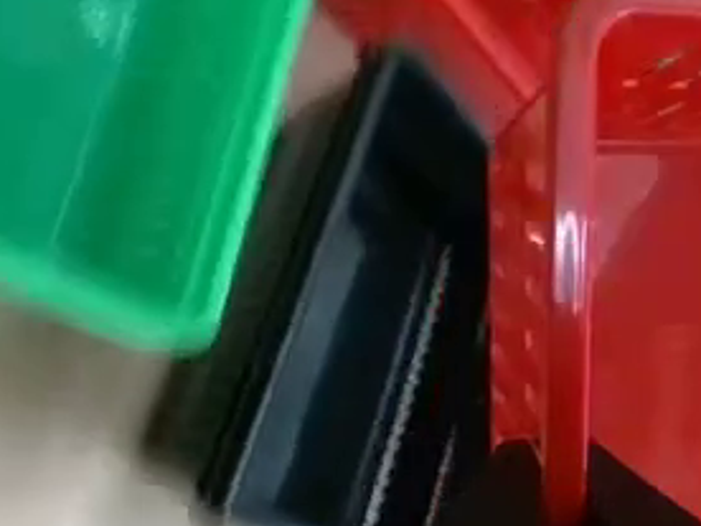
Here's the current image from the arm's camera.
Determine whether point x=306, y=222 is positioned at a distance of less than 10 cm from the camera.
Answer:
no
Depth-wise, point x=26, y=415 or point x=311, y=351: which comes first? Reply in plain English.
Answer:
Comparing point x=26, y=415 and point x=311, y=351, the smaller distance from the camera belongs to point x=26, y=415.
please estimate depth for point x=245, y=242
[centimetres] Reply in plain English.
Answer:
Along the camera's viewing axis, point x=245, y=242 is 28.6 cm out.
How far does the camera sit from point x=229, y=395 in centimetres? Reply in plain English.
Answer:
Measured from the camera, point x=229, y=395 is 27.9 cm away.
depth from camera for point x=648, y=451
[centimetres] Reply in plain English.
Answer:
In this image, the depth of point x=648, y=451 is roughly 16.3 cm.
